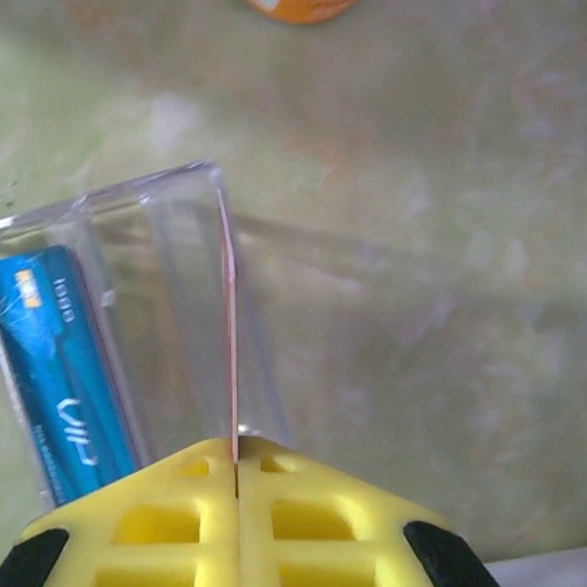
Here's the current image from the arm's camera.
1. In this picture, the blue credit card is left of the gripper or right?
left
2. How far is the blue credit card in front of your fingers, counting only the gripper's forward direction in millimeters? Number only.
47
